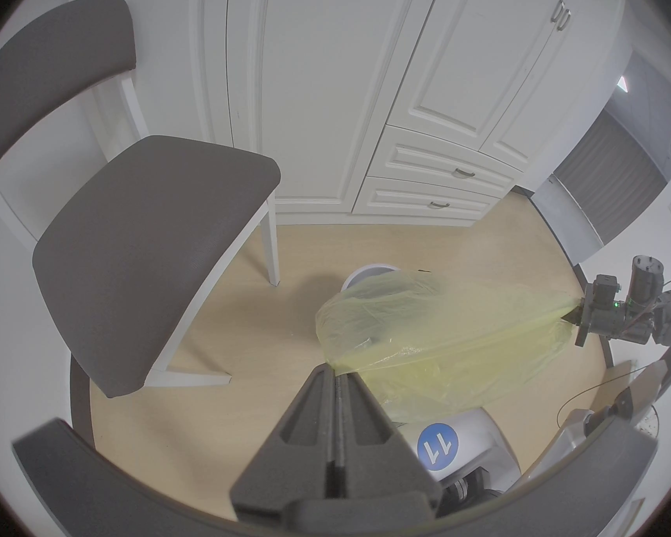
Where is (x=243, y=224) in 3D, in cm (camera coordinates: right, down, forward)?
(-12.1, -5.8, 24.9)

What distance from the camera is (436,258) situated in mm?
874

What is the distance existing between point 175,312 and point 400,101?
622 millimetres

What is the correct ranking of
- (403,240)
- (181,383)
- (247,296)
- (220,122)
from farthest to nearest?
1. (403,240)
2. (247,296)
3. (220,122)
4. (181,383)

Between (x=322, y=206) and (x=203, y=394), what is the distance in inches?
28.06

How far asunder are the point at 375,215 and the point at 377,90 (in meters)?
0.497

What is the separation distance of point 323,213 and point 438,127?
0.498m

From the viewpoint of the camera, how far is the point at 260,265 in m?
0.678

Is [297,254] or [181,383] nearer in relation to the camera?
[181,383]

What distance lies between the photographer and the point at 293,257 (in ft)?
2.369

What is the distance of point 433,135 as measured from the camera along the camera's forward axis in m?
0.509

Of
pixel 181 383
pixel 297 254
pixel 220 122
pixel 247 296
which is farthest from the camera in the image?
pixel 297 254

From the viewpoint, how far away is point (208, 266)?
0.668 feet

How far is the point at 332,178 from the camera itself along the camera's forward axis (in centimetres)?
61.2

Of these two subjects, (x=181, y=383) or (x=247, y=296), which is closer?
(x=181, y=383)

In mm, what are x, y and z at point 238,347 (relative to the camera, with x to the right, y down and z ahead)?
(-283, 231, 535)

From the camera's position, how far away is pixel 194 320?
1.764 feet

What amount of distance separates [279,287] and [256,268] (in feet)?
0.362

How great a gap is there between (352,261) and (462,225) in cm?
73.4

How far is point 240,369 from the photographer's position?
1.667ft

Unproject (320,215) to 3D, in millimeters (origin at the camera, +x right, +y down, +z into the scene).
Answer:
(-58, -205, 769)

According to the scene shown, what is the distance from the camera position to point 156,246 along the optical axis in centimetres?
18.7
